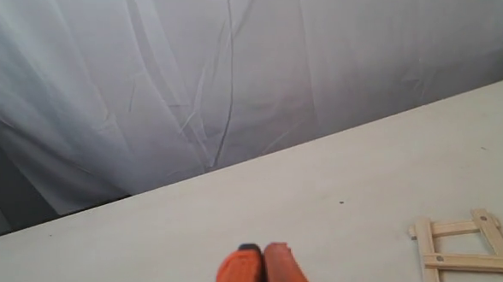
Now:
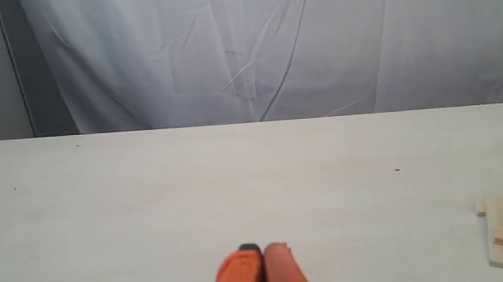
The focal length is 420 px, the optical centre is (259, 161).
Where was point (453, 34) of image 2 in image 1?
[372, 49]
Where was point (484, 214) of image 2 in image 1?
[416, 238]
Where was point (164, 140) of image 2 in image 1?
[131, 211]
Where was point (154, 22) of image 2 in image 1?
[95, 95]
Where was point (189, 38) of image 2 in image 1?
[132, 101]
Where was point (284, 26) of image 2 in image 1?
[219, 73]
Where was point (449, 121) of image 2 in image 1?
[380, 136]
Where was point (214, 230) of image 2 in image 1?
out of view
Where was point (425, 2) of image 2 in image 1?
[341, 28]
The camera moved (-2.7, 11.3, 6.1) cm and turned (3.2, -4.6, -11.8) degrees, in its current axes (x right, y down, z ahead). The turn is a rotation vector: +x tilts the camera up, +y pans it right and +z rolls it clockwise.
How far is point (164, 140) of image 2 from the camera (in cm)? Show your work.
Match in image 1: (131, 211)
Lens distortion: small
Corrected for the turn = (131, 211) rotated by (-3.2, 4.6, 11.8) degrees = (156, 210)
Shift in y = 210 - 140 = 70 px
Pixels from centre = 210 - 161 = 49 px
Depth = (focal length * move down - pixels from centre * move ahead) / shift = (420 * 11.3 - 49 * 6.1) / 70 = (4746 - 298.9) / 70 = 4447.1 / 70 = 63.5 cm
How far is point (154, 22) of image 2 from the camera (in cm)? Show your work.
Match in image 1: (95, 95)
Lens distortion: small
Corrected for the turn = (95, 95) rotated by (-3.2, 4.6, 11.8) degrees = (148, 93)
Shift in y = 93 - 22 = 71 px
Pixels from centre = 93 - 161 = -68 px
Depth = (focal length * move down - pixels from centre * move ahead) / shift = (420 * 11.3 - (-68) * 6.1) / 71 = (4746 - (-414.8)) / 71 = 5160.8 / 71 = 72.7 cm
